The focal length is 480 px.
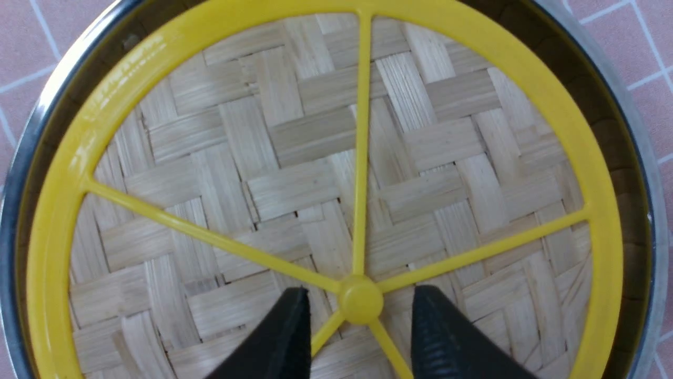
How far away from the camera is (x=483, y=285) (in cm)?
17.5

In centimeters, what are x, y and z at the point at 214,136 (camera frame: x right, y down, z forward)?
(-4.7, -2.2, 17.0)

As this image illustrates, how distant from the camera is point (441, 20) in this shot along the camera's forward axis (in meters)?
0.179

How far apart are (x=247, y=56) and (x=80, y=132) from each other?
0.207ft

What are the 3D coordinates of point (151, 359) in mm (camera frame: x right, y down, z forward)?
(-67, 55, 164)

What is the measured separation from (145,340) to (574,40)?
0.194 metres

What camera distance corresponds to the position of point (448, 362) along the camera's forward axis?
86 millimetres

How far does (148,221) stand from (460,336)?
119 mm

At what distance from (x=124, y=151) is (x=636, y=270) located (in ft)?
0.673

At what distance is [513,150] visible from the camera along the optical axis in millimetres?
182

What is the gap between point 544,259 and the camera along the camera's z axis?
180 mm

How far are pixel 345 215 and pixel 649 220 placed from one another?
0.125m

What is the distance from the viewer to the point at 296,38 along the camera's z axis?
17.5 centimetres

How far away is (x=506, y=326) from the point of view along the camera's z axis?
0.175 metres

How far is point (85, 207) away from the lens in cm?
16.5

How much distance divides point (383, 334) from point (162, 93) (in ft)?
0.382

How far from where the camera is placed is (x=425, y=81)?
0.179 metres

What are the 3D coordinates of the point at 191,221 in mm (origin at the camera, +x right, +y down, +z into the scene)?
(-54, 8, 168)
